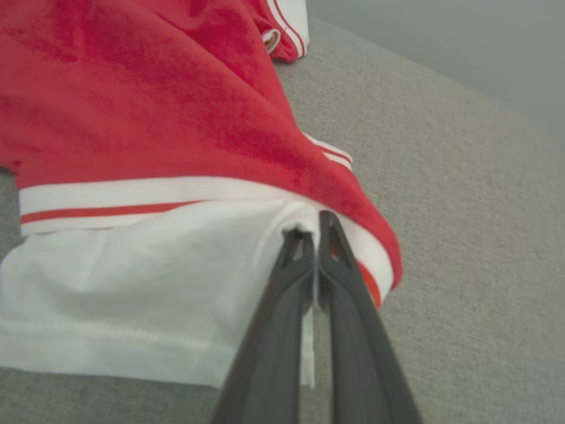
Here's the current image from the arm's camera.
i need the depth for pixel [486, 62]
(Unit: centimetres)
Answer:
48.7 cm
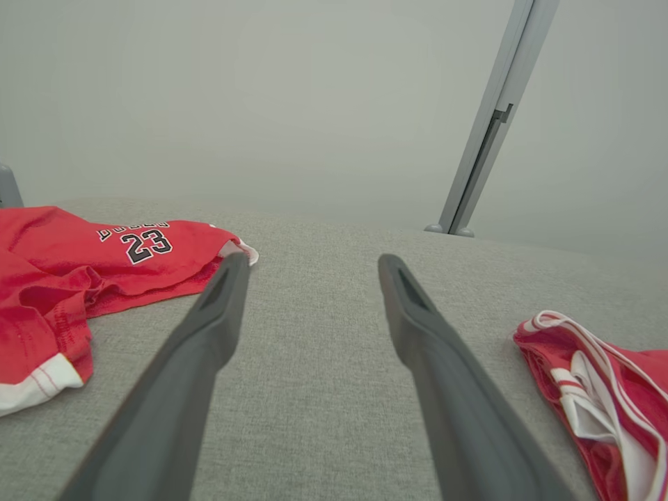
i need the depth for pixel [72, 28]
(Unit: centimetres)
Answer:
56.4 cm
